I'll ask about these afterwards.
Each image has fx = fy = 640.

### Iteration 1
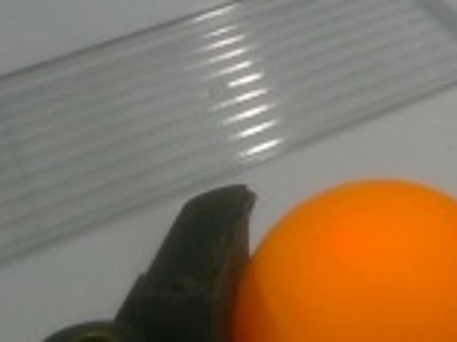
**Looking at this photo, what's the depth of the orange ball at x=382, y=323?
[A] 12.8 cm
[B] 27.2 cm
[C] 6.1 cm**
[C]

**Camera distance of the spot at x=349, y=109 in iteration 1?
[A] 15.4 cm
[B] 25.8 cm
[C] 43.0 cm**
[B]

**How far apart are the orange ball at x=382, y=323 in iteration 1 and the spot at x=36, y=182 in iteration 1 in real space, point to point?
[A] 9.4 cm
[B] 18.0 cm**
[B]


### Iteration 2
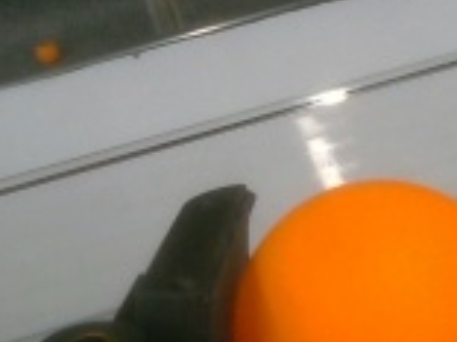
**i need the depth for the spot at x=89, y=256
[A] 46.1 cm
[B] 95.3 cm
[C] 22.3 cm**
[C]

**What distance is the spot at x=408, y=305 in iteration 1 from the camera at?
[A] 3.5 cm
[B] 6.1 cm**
[B]

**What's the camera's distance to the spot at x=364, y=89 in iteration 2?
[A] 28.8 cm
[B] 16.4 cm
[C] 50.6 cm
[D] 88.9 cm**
[B]

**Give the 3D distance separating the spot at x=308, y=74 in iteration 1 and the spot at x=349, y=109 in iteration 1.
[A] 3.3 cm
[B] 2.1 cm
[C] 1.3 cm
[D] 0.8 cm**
[A]

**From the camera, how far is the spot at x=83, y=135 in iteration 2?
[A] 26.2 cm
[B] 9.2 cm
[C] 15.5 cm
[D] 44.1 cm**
[A]

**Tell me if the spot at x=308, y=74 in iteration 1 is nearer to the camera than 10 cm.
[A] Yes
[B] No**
[B]

